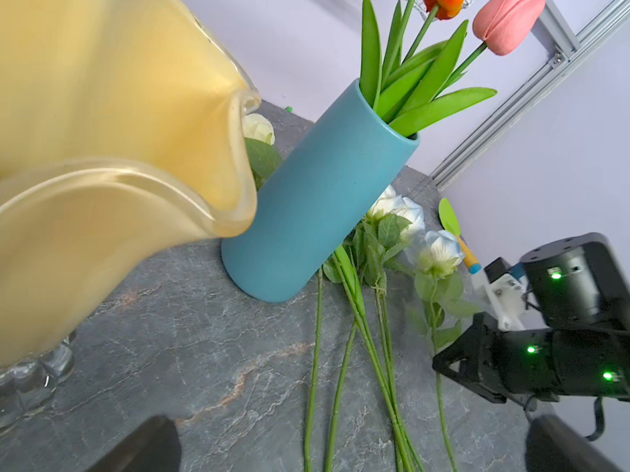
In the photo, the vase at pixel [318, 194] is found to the left of the gripper.
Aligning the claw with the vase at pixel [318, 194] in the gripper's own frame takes 0.9 in left and 1.1 in down.
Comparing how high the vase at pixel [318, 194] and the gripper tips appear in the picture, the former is higher.
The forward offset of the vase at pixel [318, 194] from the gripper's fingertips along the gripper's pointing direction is 8.7 in.
